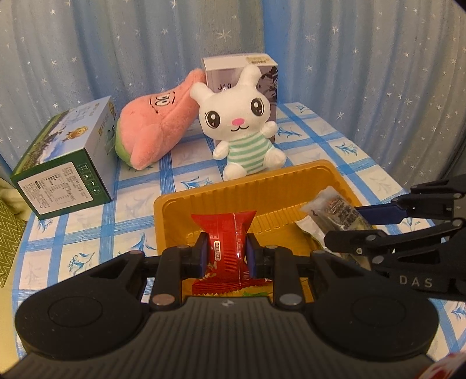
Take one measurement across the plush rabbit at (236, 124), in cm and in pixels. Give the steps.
Actual span ≈ 11.3 cm
Edges: (207, 135), (269, 114)
Span in pixels = sqrt((269 - 207)^2 + (135 - 114)^2) = 65 px
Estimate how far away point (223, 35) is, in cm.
44.6
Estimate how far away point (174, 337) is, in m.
0.04
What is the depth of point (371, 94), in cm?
56.0
